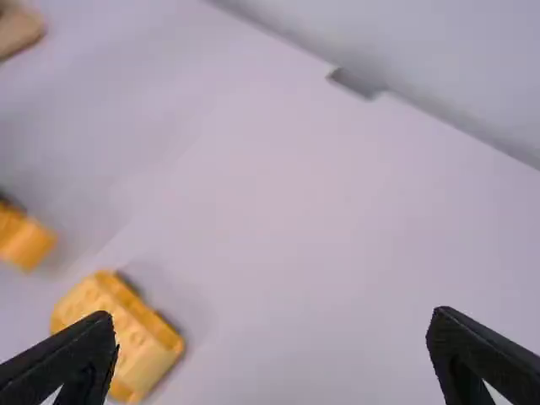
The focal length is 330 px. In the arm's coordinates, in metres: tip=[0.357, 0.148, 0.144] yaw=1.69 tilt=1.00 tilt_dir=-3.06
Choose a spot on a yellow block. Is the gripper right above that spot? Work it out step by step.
Yellow block: at (25, 240)
Going straight down, the gripper lands at: (263, 376)
Error right in the picture ≈ -0.177 m
Error up in the picture ≈ 0.085 m
Picture right, in the arm's axes = (cos(yaw), sin(yaw)) = (cos(1.69), sin(1.69)) = (-0.119, 0.993)
Picture up, in the arm's axes = (-sin(yaw), cos(yaw)) = (-0.993, -0.119)
Move = error right * picture right + error up * picture up = -0.177 * (-0.119, 0.993) + 0.085 * (-0.993, -0.119) = (-0.063, -0.186) m
Target = tip + move = (0.357, 0.148) + (-0.063, -0.186) = (0.294, -0.038) m
Length of the move = sqrt((-0.063)^2 + (-0.186)^2) = 0.196 m
Lined up (within 0.02 m)? 0.196 >= 0.02, so no
